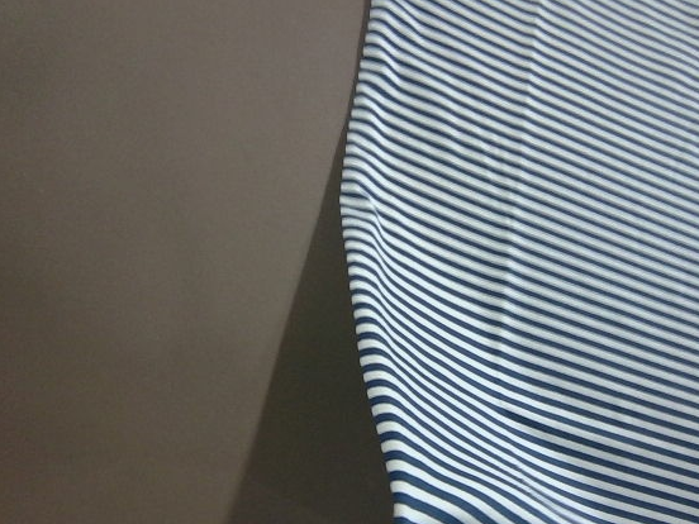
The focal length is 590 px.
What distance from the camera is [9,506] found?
185 millimetres

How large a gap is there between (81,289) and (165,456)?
6.3 centimetres

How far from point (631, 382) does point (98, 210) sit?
0.23 metres

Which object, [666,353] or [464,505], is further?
[666,353]

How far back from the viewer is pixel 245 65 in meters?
0.23

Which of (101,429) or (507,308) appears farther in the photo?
(507,308)

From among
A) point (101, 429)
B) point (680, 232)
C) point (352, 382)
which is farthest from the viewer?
point (680, 232)

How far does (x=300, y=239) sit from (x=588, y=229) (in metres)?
0.13

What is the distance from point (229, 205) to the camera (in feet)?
0.72

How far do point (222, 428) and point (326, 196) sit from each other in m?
0.09

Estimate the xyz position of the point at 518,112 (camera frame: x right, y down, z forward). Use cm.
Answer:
(7.8, -6.9, 27.1)

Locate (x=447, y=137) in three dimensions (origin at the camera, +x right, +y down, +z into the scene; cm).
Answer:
(4.2, -5.4, 25.3)

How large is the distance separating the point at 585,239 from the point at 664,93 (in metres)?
0.10

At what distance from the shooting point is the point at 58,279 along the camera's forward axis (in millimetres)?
202

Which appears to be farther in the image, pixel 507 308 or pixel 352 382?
pixel 507 308

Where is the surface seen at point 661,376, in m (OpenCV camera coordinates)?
(0.137, 0.050, 0.256)

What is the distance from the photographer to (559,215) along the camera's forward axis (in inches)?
10.34

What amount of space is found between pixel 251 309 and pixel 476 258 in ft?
0.32

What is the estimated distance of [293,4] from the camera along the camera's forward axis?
0.24m

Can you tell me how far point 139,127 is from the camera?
0.22 m

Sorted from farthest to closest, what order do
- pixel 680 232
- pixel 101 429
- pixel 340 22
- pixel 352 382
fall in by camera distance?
1. pixel 680 232
2. pixel 340 22
3. pixel 352 382
4. pixel 101 429

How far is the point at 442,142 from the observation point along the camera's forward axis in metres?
0.25

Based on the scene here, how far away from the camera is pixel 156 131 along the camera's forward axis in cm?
22.0
